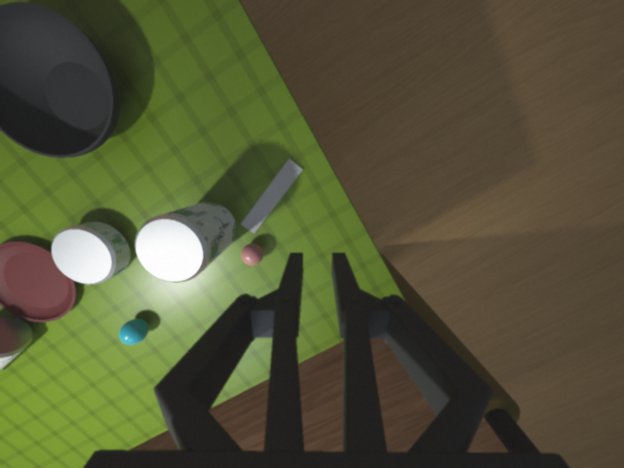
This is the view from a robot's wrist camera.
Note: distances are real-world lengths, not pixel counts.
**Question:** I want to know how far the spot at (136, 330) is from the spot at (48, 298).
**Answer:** Approx. 16 centimetres

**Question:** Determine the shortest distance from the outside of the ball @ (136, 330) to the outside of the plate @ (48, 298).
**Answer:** Approx. 8 centimetres

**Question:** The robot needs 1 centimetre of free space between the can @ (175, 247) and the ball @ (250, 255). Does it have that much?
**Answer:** Yes

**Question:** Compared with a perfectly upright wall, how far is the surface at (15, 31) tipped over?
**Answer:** Approx. 35°

